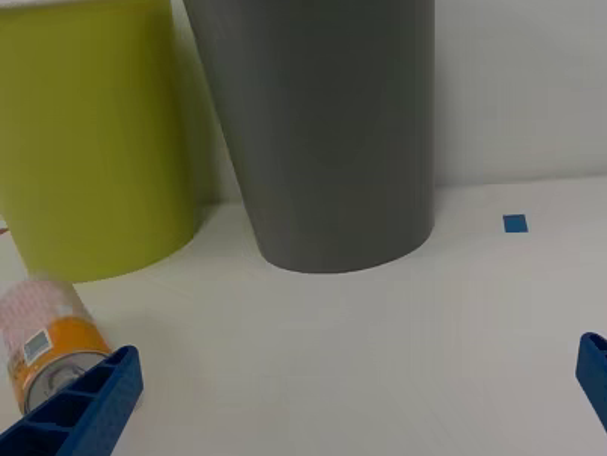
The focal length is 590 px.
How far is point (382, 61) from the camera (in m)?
0.409
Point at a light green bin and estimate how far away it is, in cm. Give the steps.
Pixel: (94, 136)
Edge pixels: (74, 2), (104, 276)
Apparent span = √((104 − 74)² + (276 − 2)²) = 276 px
True span ≈ 22.6 cm
Distance = focal length × true span ÷ apparent span = 590 × 22.6 ÷ 276 = 48.3 cm
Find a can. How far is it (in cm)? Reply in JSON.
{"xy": [41, 337], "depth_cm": 32.3}
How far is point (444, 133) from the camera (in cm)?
60.0
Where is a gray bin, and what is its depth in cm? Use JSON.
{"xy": [323, 117], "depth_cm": 41.4}
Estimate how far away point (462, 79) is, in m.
0.577
